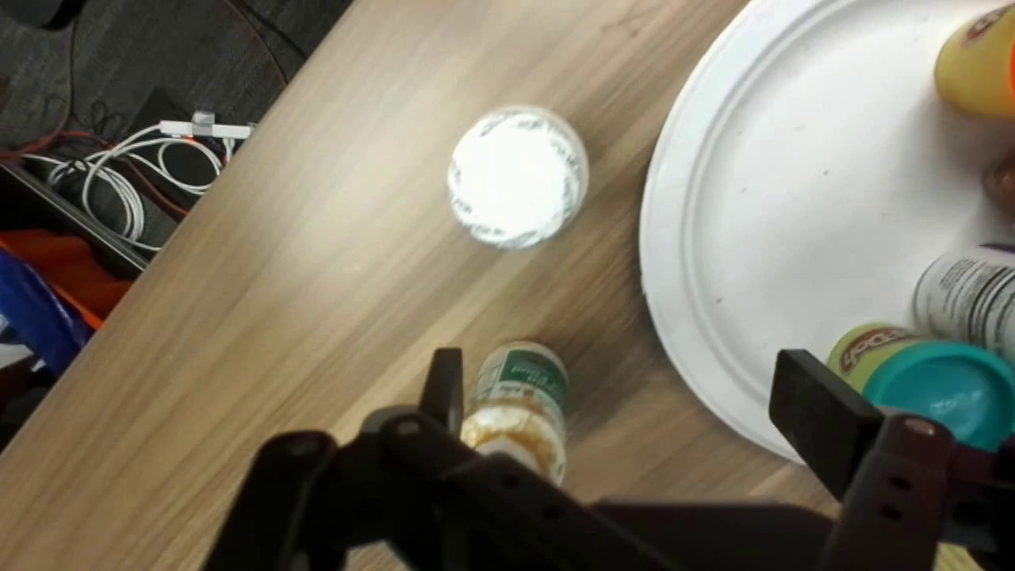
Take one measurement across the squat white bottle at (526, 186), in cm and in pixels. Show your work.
Real size ~ 4.0 cm
Edge pixels: (469, 129), (565, 225)
Size in the image = sqrt((565 - 469)**2 + (225 - 129)**2) = 136 px
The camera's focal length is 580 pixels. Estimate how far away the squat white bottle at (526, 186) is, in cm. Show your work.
Distance = focal length * real size / size in the image = 580 * 4.0 / 136 = 17.1 cm
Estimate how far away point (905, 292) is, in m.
0.246
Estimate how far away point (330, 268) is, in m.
0.270
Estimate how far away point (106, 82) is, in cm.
135.0
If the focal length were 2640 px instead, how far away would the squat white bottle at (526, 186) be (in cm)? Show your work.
Distance = focal length * real size / size in the image = 2640 * 4.0 / 136 = 77.6 cm
